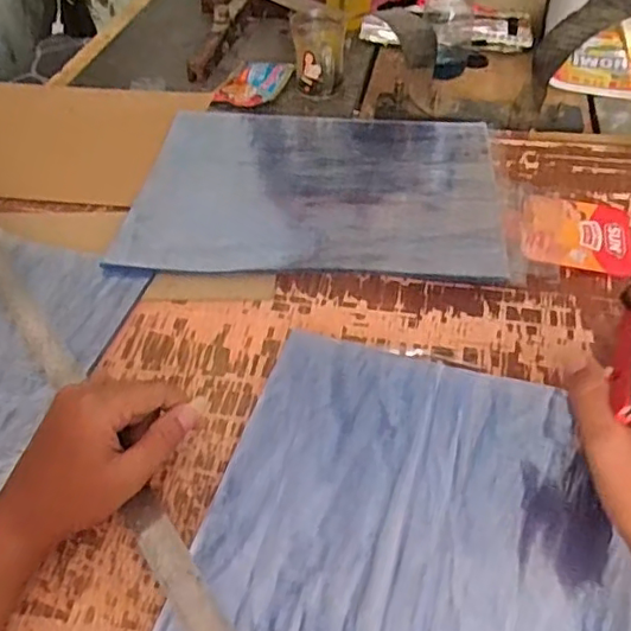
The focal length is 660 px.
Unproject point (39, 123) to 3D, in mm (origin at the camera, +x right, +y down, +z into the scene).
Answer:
(-327, -227, 786)

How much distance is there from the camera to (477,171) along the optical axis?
2.279 feet

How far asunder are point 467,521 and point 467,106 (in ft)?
1.758

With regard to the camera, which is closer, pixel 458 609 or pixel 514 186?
pixel 458 609

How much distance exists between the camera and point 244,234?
62.3 cm

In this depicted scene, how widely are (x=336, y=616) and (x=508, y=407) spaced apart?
0.191 m

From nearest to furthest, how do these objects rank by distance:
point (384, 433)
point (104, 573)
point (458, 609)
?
point (458, 609) < point (104, 573) < point (384, 433)

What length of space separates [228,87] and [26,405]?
538mm

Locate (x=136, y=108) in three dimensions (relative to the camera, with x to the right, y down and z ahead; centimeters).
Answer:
(-21.9, -25.4, 81.4)

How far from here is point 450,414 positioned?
48.0 centimetres

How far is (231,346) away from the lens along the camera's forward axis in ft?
1.818

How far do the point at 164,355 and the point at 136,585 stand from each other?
19.0 cm

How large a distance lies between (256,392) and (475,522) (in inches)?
7.50

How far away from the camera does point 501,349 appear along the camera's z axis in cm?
53.8

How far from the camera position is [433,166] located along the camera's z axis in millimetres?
703

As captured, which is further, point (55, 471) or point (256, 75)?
point (256, 75)

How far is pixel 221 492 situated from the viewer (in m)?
0.451

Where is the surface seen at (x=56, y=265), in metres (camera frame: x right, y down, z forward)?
(-0.238, -0.046, 0.609)

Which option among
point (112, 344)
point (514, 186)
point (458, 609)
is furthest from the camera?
point (514, 186)

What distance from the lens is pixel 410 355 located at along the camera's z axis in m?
0.536

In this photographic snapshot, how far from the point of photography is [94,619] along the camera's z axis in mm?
410

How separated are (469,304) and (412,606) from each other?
0.267 meters

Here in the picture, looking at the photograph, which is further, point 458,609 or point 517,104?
point 517,104
